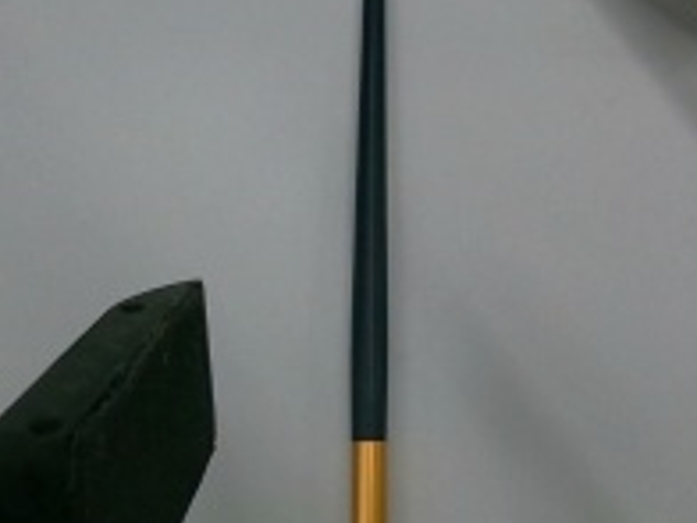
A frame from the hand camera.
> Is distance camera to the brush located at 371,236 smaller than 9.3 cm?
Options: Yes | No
No
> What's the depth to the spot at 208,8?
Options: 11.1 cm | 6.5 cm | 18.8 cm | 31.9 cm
18.8 cm
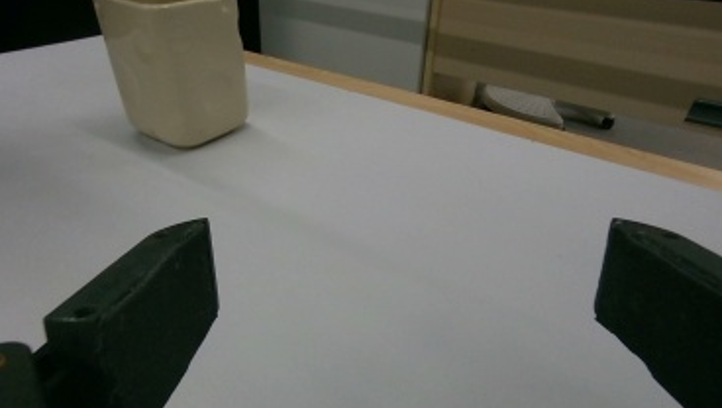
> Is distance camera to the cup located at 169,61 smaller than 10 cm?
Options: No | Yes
No
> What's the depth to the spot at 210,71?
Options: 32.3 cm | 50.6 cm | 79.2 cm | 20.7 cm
32.3 cm
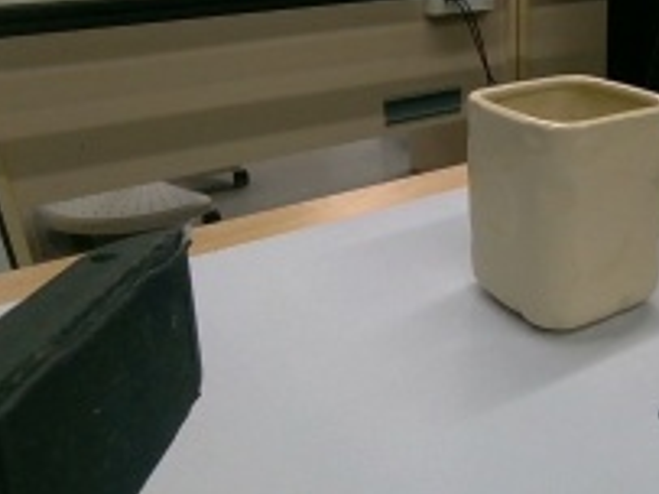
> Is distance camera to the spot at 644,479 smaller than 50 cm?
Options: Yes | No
Yes
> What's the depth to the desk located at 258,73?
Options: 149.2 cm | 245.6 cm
149.2 cm
